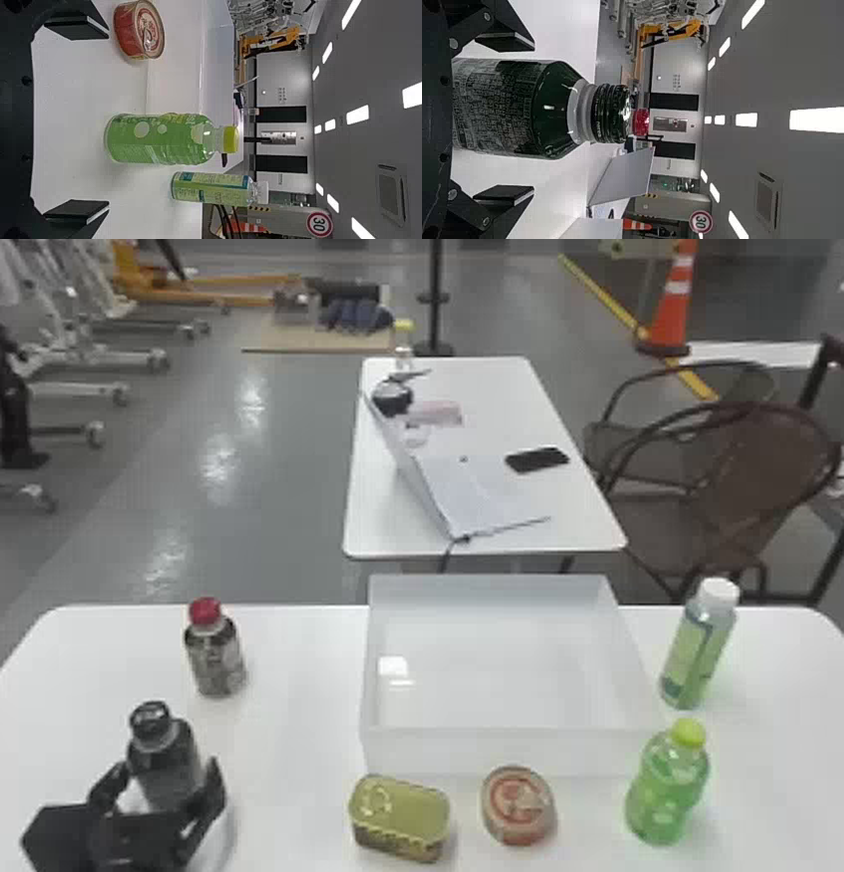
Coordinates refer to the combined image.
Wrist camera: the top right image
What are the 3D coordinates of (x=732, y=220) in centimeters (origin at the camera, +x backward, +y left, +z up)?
(-519.0, -239.7, -247.7)

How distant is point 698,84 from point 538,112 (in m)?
10.673

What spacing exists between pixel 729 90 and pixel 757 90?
7.051 feet

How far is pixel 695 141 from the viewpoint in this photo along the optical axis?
10.295 metres

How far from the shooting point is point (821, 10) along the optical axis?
2732 millimetres

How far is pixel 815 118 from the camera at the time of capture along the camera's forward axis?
2.582 m

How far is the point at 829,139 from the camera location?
2.360m

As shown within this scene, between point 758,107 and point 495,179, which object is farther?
point 758,107

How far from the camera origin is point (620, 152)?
132.7 centimetres

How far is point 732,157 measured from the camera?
5741 millimetres

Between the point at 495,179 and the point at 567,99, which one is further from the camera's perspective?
the point at 495,179

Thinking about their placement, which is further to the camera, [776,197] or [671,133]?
[671,133]

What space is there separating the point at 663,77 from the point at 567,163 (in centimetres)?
1037.3

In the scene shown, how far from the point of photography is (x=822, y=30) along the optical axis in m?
2.664

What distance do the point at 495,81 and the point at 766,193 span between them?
174.90 inches

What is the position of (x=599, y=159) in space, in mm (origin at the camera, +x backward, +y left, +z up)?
(-982, 153, -187)

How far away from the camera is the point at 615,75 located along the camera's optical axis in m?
4.142

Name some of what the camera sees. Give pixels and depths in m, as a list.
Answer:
- dark bottle (516, 107): 0.122 m
